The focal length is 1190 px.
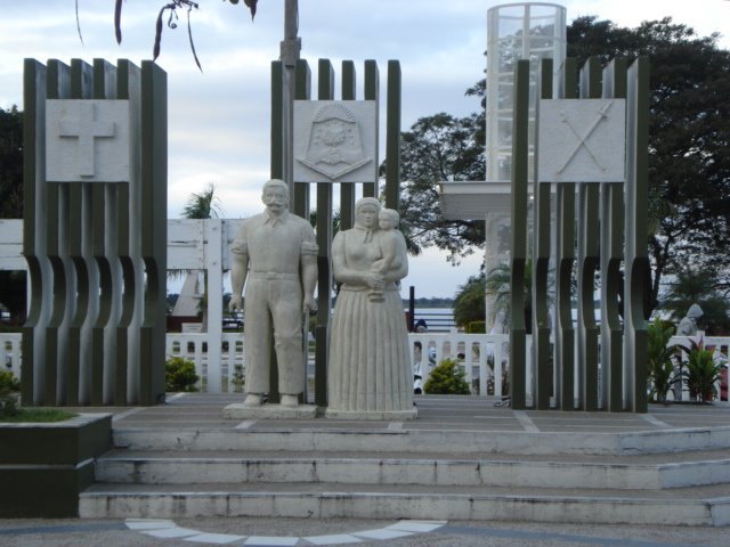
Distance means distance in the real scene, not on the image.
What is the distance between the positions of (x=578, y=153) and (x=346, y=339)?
309 centimetres

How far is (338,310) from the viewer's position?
10.8 meters

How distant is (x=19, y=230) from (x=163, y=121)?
5645 millimetres

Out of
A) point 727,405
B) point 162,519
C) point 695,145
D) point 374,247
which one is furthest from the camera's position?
point 695,145

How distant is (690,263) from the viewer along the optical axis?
35312mm

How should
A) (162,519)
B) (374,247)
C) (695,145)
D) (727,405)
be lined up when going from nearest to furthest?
1. (162,519)
2. (374,247)
3. (727,405)
4. (695,145)

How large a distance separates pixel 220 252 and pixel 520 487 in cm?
881

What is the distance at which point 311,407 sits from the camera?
10836mm

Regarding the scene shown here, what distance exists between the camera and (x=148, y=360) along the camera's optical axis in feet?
39.1

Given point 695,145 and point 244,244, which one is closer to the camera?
point 244,244

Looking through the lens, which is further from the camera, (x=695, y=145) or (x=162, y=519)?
(x=695, y=145)

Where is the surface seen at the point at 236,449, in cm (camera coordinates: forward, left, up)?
(951, 103, -141)

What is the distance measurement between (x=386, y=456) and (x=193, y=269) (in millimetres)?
8255

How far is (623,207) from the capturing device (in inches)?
466

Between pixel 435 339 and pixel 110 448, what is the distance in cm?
735

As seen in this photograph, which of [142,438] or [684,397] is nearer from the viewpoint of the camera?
[142,438]

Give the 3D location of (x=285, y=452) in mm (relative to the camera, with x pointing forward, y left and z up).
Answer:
(9406, 628, -1423)

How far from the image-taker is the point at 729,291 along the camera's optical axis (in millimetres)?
35000

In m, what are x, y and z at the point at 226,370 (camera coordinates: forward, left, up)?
(19.12, 2.23, -1.57)

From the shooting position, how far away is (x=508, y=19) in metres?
22.9

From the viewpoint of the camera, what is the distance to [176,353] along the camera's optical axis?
55.3 feet

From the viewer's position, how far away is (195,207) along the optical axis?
116ft

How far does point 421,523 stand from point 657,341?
5977 millimetres
